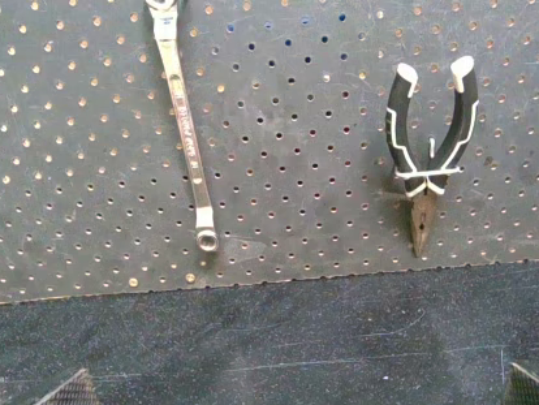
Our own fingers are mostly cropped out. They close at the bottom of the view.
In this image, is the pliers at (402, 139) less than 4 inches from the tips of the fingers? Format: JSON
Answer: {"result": false}
